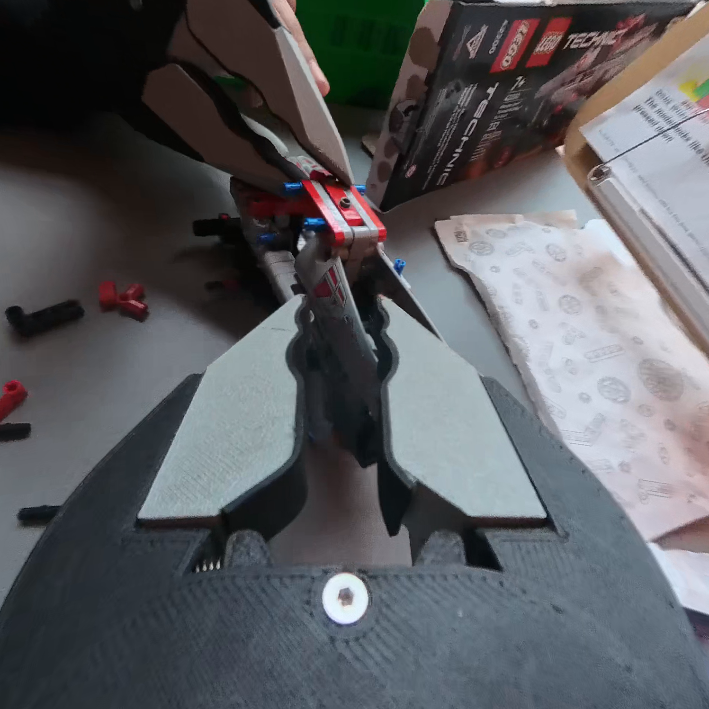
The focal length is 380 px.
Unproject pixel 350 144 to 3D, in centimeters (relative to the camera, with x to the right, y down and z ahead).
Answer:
(-0.4, -19.7, 34.4)

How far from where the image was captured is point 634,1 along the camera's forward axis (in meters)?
0.292

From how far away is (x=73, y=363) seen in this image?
0.636ft

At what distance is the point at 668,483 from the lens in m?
0.246

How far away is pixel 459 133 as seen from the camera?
28.9 centimetres

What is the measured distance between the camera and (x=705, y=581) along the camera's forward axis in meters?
0.237

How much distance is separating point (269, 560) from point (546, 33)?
0.348 metres

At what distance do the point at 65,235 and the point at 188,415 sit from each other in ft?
0.715

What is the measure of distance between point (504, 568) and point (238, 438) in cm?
5.1

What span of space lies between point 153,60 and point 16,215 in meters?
0.138

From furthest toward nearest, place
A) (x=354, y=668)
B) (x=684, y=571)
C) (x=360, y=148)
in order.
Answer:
(x=360, y=148) > (x=684, y=571) > (x=354, y=668)

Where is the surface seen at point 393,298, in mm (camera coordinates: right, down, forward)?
(17, -25, 167)

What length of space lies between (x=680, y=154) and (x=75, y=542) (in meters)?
0.374

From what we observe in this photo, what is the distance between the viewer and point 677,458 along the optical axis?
9.99 inches

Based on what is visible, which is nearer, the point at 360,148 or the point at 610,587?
the point at 610,587

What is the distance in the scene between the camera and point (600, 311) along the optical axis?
297 mm

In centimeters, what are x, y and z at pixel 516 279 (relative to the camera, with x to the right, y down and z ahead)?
(12.4, -5.9, 29.6)

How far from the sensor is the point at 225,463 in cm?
7.3

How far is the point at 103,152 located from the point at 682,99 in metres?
0.410

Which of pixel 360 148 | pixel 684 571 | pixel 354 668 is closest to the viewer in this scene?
pixel 354 668

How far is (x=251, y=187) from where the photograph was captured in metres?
0.184

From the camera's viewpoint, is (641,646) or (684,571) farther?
(684,571)
